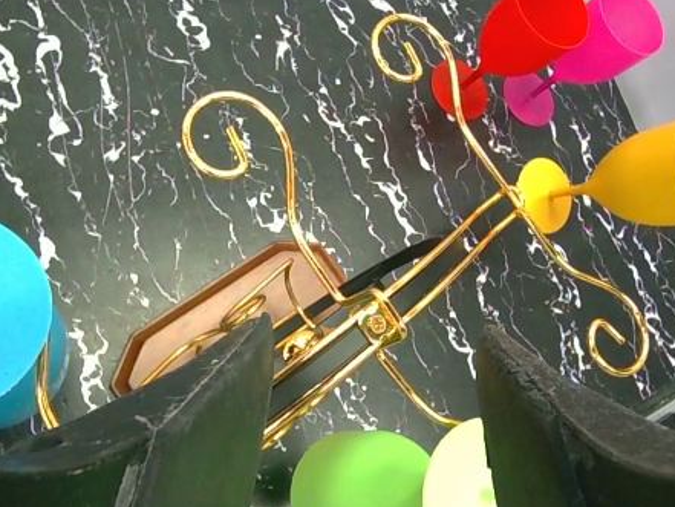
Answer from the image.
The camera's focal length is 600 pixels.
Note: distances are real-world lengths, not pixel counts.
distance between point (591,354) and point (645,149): 11 inches.
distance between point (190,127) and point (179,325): 7 inches.
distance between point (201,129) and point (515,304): 14 inches.
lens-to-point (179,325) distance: 20 inches.
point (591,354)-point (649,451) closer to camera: Point (649,451).
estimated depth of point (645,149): 18 inches.
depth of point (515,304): 25 inches.
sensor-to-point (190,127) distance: 21 inches.
